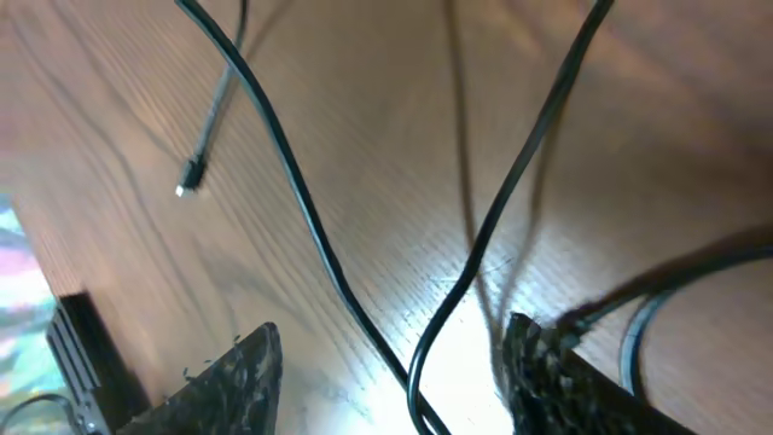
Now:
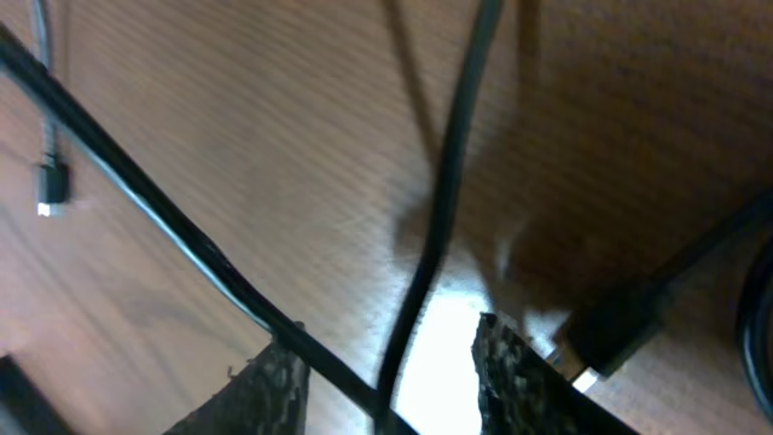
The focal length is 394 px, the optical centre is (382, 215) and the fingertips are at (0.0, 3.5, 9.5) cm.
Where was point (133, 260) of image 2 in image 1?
[236, 241]
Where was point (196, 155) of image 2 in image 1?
[313, 183]
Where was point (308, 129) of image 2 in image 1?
[397, 186]
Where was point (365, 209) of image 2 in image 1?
[422, 243]
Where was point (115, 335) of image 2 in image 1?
[197, 294]
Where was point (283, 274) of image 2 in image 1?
[354, 275]
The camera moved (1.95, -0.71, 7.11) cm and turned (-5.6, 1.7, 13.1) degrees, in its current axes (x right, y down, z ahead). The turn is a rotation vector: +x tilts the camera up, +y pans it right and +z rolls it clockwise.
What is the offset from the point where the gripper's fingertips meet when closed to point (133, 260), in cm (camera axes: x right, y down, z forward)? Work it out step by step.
Match in image 1: (236, 241)
Lens distortion: small
Corrected for the turn = (236, 241) rotated by (5.6, -1.7, -13.1) degrees = (229, 237)
Disparity in x = 229 - 133 = 96 px
Pixels from centre = 229 - 382 = -153 px
Depth = (focal length * move right - pixels from centre * move ahead) / disparity = (394 * 1.95 - (-153) * 7.11) / 96 = (768.3 - (-1087.83)) / 96 = 1856.13 / 96 = 19.3 cm
Right of the camera = (x - centre x) * depth / focal length = (133 - 382) * 19.3 / 394 = -12.2 cm
Down from the camera = (y - centre y) * depth / focal length = (260 - 215) * 19.3 / 394 = 2.2 cm
Offset = (right, down, depth) - fingertips = (-12.2, 2.2, 19.3) - (0.0, 3.5, 9.5) = (-12.2, -1.3, 9.8) cm
Would closing now pinch that exact spot? no
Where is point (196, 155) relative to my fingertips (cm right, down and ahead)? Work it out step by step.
Match in image 1: (313, 183)
Lens distortion: small
Corrected for the turn = (313, 183) rotated by (5.6, -1.7, -13.1) degrees = (290, 162)
Disparity in x = 290 - 196 = 94 px
Pixels from centre = 290 - 382 = -92 px
Depth = (focal length * move right - pixels from centre * move ahead) / disparity = (394 * 1.95 - (-92) * 7.11) / 94 = (768.3 - (-654.12)) / 94 = 1422.42 / 94 = 15.1 cm
Right of the camera = (x - centre x) * depth / focal length = (196 - 382) * 15.1 / 394 = -7.1 cm
Down from the camera = (y - centre y) * depth / focal length = (155 - 215) * 15.1 / 394 = -2.3 cm
Offset = (right, down, depth) - fingertips = (-7.1, -2.3, 15.1) - (0.0, 3.5, 9.5) = (-7.1, -5.8, 5.6) cm
Would closing now pinch that exact spot? no
